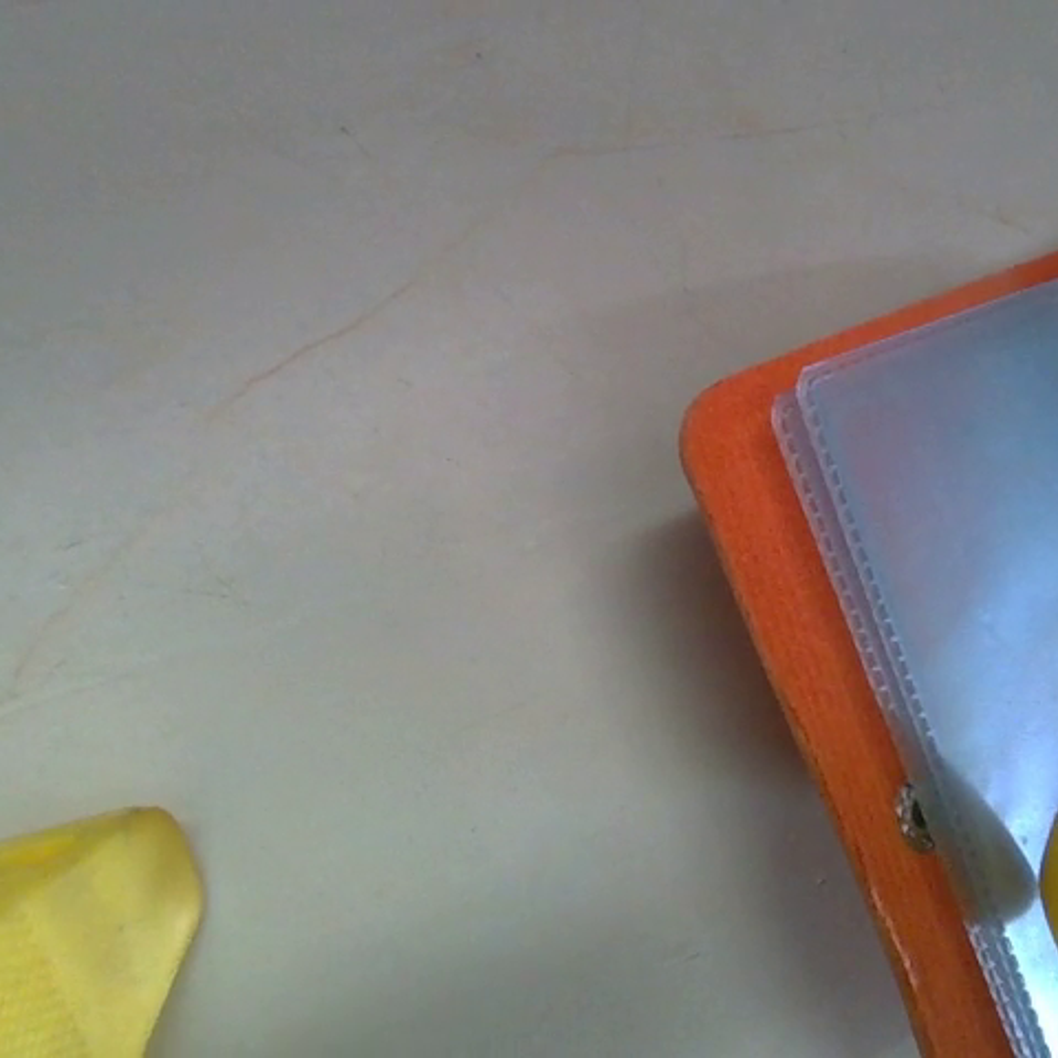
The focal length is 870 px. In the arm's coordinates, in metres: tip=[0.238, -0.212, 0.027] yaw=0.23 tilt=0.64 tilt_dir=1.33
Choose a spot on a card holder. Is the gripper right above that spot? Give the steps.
Card holder: at (834, 662)
Going straight down, the gripper lands at: (572, 824)
Error right in the image ≈ 0.031 m
Error up in the image ≈ 0.019 m
Image right, in the arm's axes = (cos(yaw), sin(yaw)) = (cos(0.23), sin(0.23)) = (0.974, 0.228)
Image up, in the arm's axes = (-sin(yaw), cos(yaw)) = (-0.228, 0.974)
Move = error right * image right + error up * image up = 0.031 * (0.974, 0.228) + 0.019 * (-0.228, 0.974) = (0.026, 0.026) m
New position = tip + move = (0.238, -0.212) + (0.026, 0.026) = (0.264, -0.186) m
Length of the move = sqrt(0.026^2 + 0.026^2) = 0.037 m
Lined up (within 0.02 m)? 0.037 >= 0.02, so no
